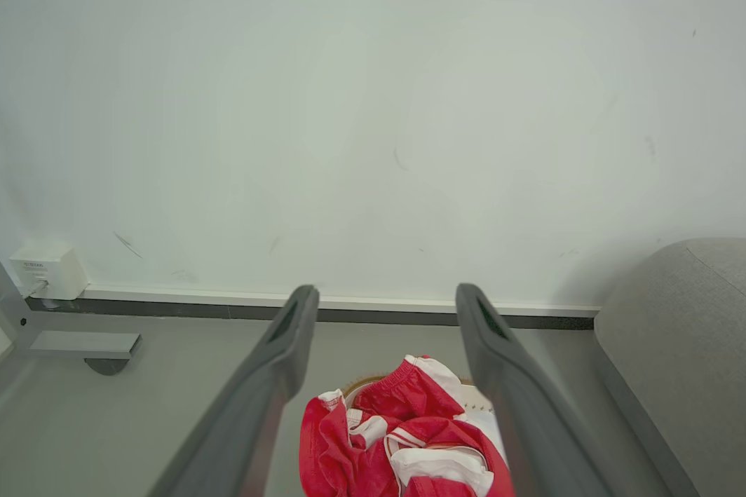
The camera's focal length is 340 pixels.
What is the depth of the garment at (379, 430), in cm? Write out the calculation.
True size ≈ 22.5 cm
Edges: (301, 430), (481, 430)
Apparent size = 481 − 301 = 180 px
Distance = focal length × true size ÷ apparent size = 340 × 22.5 ÷ 180 = 42.5 cm
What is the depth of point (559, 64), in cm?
49.5
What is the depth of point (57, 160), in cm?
53.1
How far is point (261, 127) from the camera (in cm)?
52.4
